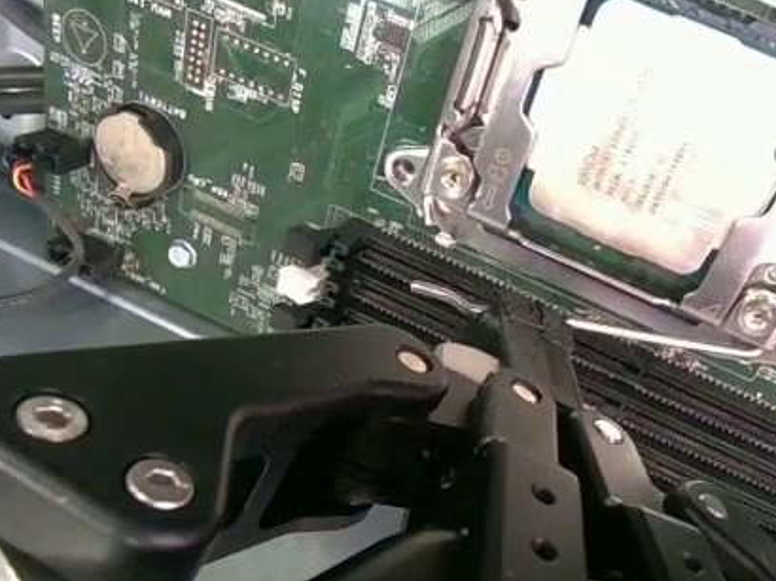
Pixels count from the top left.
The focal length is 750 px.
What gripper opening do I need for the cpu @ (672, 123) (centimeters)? Close to 4.8 cm.
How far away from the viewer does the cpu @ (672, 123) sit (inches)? About 5.5 in.
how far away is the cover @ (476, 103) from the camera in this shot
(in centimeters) 15.0 cm or so.
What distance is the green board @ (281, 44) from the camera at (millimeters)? It's about 162 mm away.
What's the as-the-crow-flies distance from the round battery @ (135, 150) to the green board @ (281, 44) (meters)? 0.047 m
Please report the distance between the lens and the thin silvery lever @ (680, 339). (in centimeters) That's 16.6 cm.
